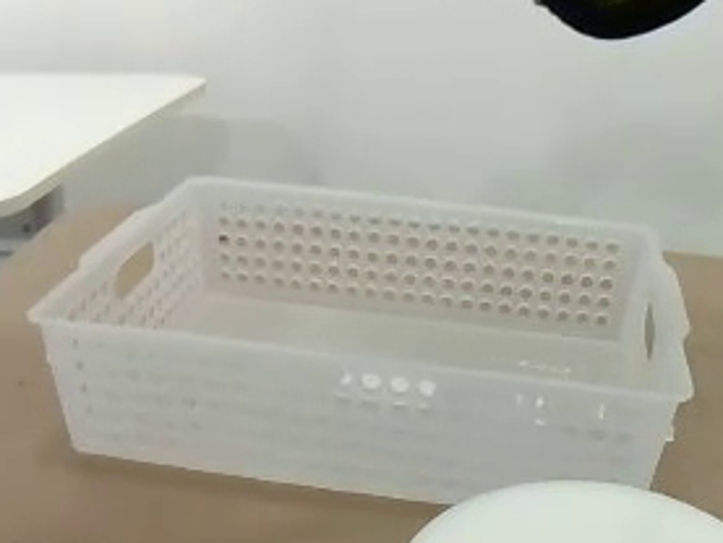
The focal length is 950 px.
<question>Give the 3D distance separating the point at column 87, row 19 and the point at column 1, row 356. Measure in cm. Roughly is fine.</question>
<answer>99 cm.</answer>
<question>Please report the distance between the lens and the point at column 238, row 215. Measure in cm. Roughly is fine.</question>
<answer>58 cm.</answer>
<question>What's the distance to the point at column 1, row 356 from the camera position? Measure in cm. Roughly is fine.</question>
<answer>52 cm.</answer>
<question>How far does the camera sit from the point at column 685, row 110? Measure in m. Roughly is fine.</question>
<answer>1.37 m.</answer>
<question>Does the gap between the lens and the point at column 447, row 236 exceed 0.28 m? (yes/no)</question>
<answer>Yes.</answer>
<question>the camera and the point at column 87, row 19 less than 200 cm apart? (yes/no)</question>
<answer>Yes.</answer>
